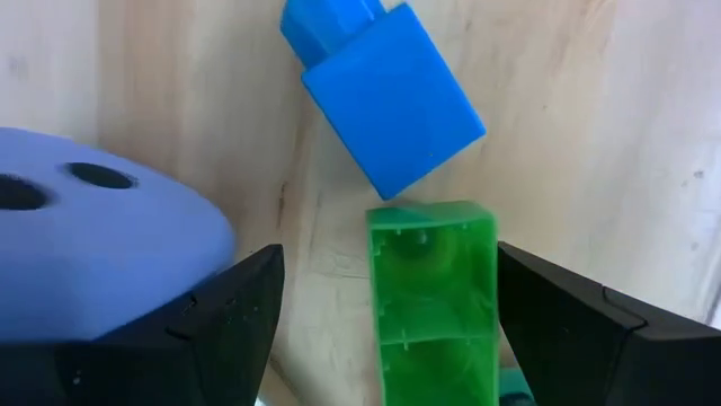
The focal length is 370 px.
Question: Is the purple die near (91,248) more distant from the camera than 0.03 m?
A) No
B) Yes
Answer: B

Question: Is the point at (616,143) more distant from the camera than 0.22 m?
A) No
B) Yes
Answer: A

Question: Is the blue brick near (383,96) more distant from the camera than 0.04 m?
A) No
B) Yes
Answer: B

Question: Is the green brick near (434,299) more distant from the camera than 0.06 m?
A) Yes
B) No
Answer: A

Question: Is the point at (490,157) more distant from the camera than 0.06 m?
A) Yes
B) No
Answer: A

